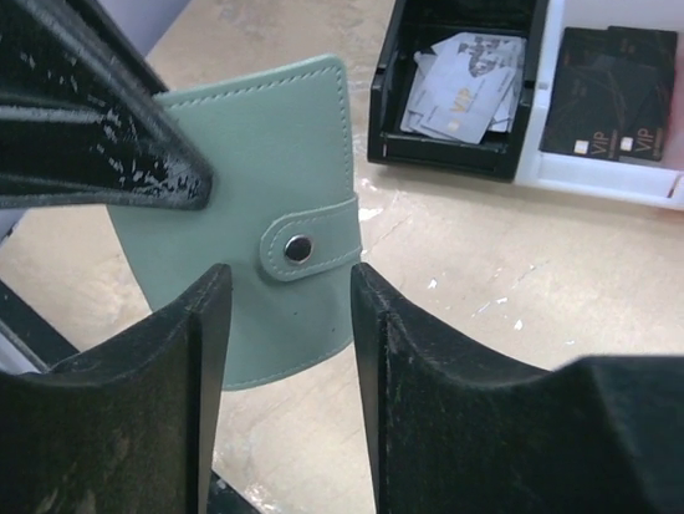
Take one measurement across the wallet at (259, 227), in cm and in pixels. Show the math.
Physical size ≈ 7.4 cm
Endpoints: (128, 258), (357, 204)
Size in pixels = sqrt((357 - 128)^2 + (258 - 204)^2) = 235 px
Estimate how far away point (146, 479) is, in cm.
6.7
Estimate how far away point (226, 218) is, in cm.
14.5
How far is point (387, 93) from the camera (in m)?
0.41
